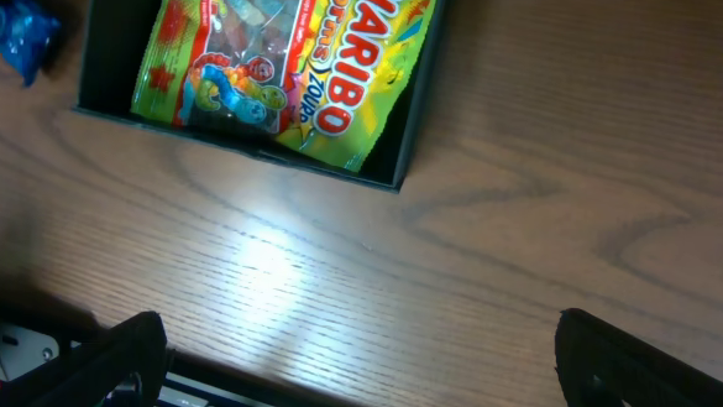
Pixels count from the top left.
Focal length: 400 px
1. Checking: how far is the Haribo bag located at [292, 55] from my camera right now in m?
0.266 m
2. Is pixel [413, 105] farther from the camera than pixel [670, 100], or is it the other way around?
pixel [670, 100]
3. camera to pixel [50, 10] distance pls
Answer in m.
0.308 m
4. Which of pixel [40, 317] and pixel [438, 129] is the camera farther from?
pixel [40, 317]
